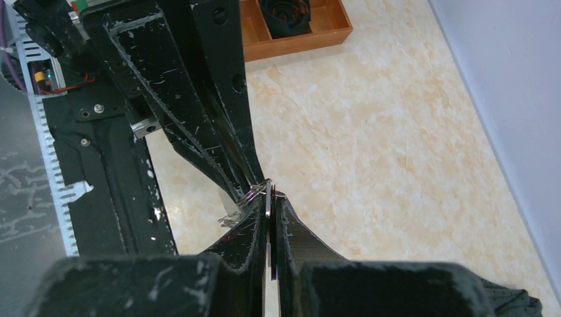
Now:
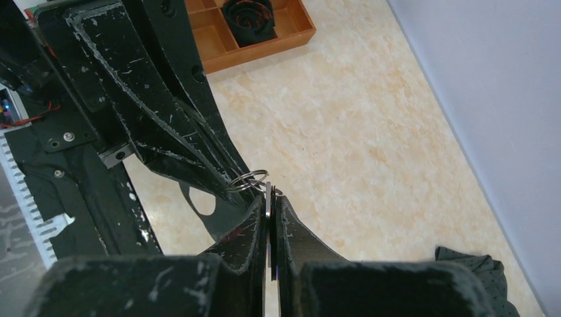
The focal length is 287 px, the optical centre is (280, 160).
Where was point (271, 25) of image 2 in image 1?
[307, 20]
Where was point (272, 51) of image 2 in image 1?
[305, 46]
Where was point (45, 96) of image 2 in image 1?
[82, 68]
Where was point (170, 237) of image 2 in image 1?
[181, 219]
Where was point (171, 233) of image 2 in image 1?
[182, 215]
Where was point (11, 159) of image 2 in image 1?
[45, 124]
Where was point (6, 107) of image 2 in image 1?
[48, 76]
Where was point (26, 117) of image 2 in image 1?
[63, 86]
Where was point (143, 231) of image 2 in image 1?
[156, 209]
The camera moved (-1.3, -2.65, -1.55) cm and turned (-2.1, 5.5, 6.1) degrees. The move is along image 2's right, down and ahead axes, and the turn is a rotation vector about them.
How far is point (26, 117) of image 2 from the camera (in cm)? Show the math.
Same point in image 1: (63, 86)
Lens distortion: small
Without the rotation = (63, 86) rotated by (2.1, -5.5, -6.1) degrees = (6, 95)
Disparity in y = 95 − 117 = -22 px
Pixels from centre = 95 − 160 = -65 px
Depth = (focal length × move down − pixels from centre × move ahead) / disparity = (287 × (-2.65) − (-65) × (-1.55)) / (-22) = (-760.55 − 100.75) / (-22) = -861.3 / (-22) = 39.1 cm
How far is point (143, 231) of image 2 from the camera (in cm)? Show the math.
Same point in image 1: (156, 209)
Lens distortion: small
Without the rotation = (156, 209) rotated by (2.1, -5.5, -6.1) degrees = (129, 215)
Disparity in y = 215 − 231 = -16 px
Pixels from centre = 215 − 160 = 55 px
Depth = (focal length × move down − pixels from centre × move ahead) / disparity = (287 × (-2.65) − 55 × (-1.55)) / (-16) = (-760.55 − (-85.25)) / (-16) = -675.3 / (-16) = 42.2 cm
